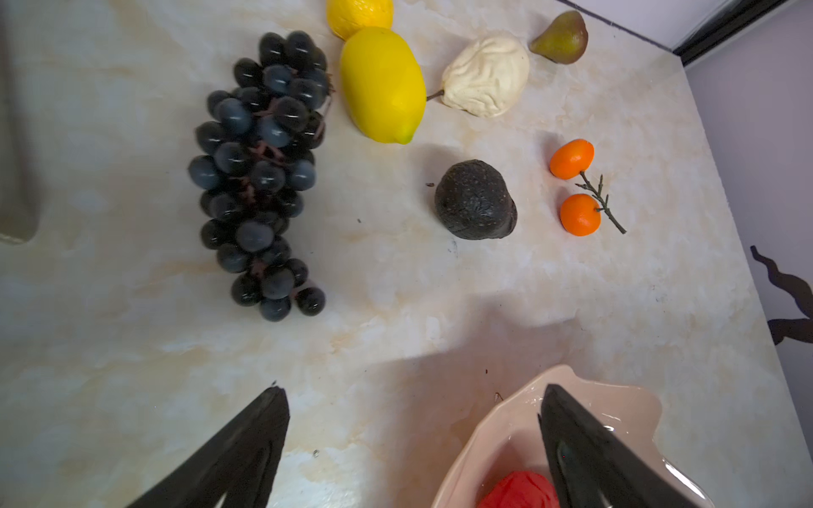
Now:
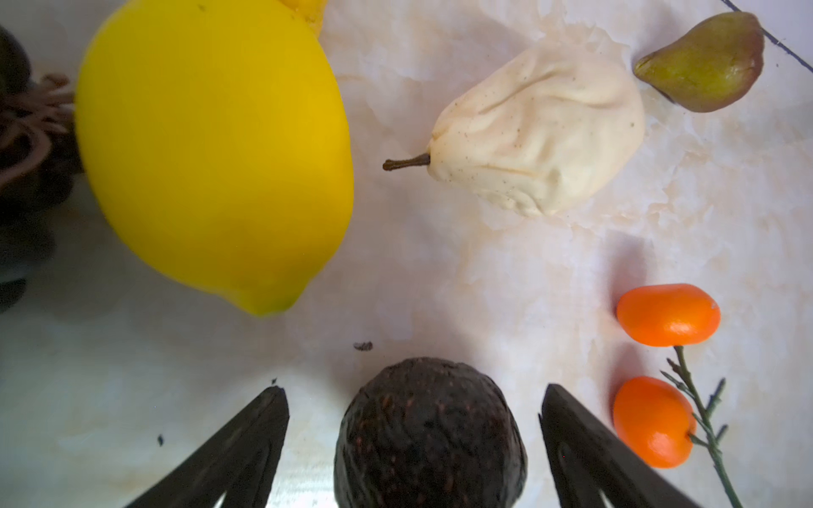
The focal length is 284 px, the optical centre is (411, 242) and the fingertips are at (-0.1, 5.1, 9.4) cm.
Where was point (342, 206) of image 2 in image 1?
[423, 97]
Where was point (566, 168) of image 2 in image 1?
[501, 77]
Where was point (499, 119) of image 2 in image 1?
[470, 65]
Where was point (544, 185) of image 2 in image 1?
[494, 88]
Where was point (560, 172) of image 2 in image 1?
[499, 80]
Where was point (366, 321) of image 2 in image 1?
[428, 174]
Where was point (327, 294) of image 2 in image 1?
[408, 160]
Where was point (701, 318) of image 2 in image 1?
[583, 150]
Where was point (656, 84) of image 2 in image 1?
[543, 53]
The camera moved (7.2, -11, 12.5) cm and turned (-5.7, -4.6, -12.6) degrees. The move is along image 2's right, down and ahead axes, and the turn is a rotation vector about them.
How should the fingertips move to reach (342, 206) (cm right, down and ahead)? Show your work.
In image 1: (423, 97)
Lens distortion: small
Without the rotation = (423, 97) rotated by (5.7, 4.6, 12.6) degrees = (484, 67)
Disparity in x = 484 - 342 = 142 px
Pixels from centre = 484 - 411 = 73 px
Depth = (focal length × move right - pixels from centre × move ahead) / disparity = (284 × 7.2 - 73 × 12.5) / 142 = (2044.8 - 912.5) / 142 = 1132.3 / 142 = 8.0 cm
Right of the camera = (x - centre x) × depth / focal length = (342 - 411) × 8.0 / 284 = -1.9 cm
Down from the camera = (y - centre y) × depth / focal length = (206 - 242) × 8.0 / 284 = -1.0 cm
From the fingertips = (right, down, depth) - fingertips = (-1.9, -1.0, 8.0) - (-0.1, 5.1, 9.4) = (-1.8, -6.1, -1.4) cm
Would closing now pinch that exact spot? no
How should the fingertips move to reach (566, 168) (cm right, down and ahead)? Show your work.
In image 1: (501, 77)
Lens distortion: small, but non-square pixels can throw off triangulation
Depth ≈ 10.0 cm
Right of the camera ≈ 5.5 cm
Down from the camera ≈ -2.4 cm
From the fingertips = (right, down, depth) - fingertips = (5.5, -2.4, 10.0) - (-0.1, 5.1, 9.4) = (5.6, -7.5, 0.6) cm
Would closing now pinch that exact spot? no
